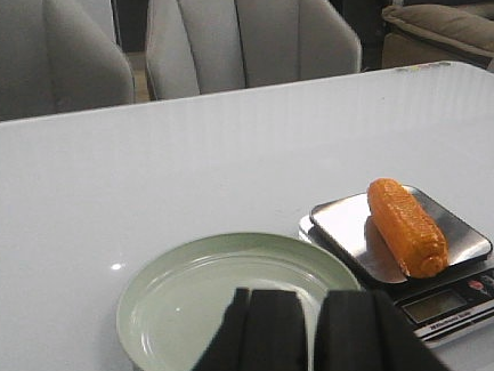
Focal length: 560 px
(1) Would a gripper nudging the scale near 450,304 straight to the image's vertical midline push it left or right?
Solution: left
(2) Looking at a transparency of this image from the side where it reads correctly, is the corn to the left or right?
Solution: right
